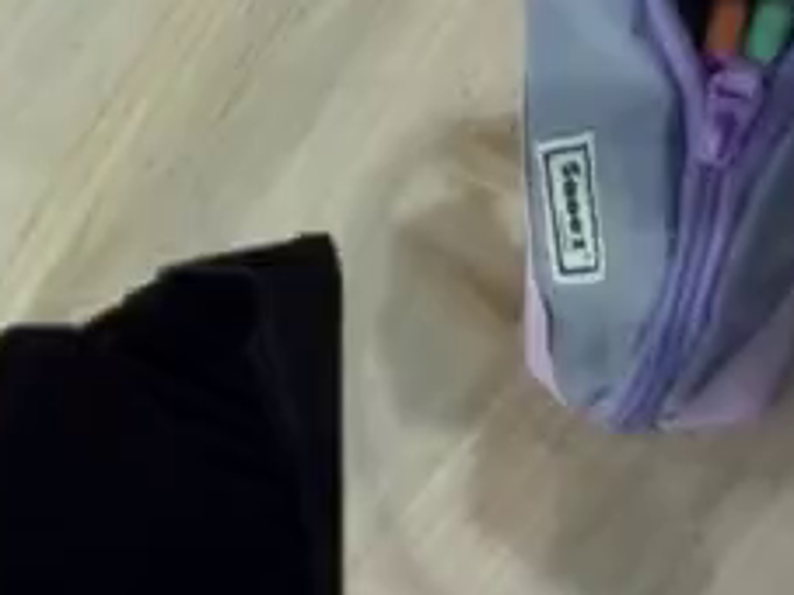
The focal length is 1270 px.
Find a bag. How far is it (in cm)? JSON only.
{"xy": [697, 155], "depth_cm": 29.3}
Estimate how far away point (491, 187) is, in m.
0.402
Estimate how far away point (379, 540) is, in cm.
40.7
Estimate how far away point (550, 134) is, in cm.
34.4
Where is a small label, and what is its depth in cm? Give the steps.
Position in the image: (564, 155)
Opposite edges: (563, 139), (578, 282)
Size in the image = √((578 − 563)² + (282 − 139)²) = 144 px
True size ≈ 3.8 cm
Depth = focal length × true size / size in the image = 1270 × 3.8 / 144 = 33.5 cm
